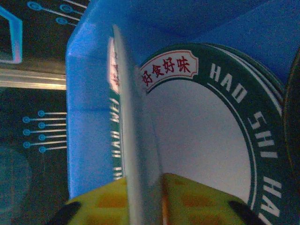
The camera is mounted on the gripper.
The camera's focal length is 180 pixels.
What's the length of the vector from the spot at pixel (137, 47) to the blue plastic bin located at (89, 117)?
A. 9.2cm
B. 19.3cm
A. 9.2cm

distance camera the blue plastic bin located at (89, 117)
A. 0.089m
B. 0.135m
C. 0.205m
C. 0.205m

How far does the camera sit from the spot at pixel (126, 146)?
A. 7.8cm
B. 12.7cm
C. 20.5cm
A. 7.8cm

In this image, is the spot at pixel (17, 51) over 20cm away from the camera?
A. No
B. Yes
B. Yes

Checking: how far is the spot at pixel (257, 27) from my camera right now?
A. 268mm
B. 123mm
B. 123mm

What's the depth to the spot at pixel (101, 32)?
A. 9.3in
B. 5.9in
B. 5.9in

